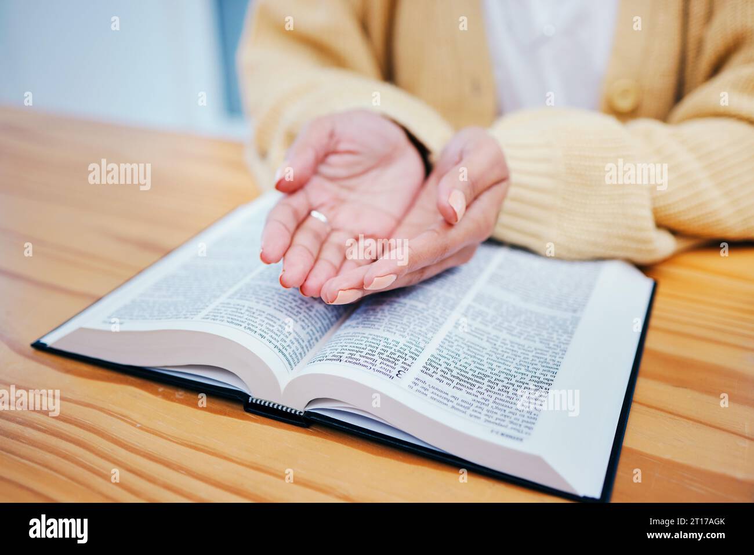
| the open book depth (meters) | 0.351 |
| sensor-to-point (513,141) distance (meters) | 0.478 |
| straight-line distance the black book cover at (376,436) to the open book at (396,351) (meters) | 0.040 |
| nearest to cam (point (101,260)|point (500,417)) | point (500,417) |
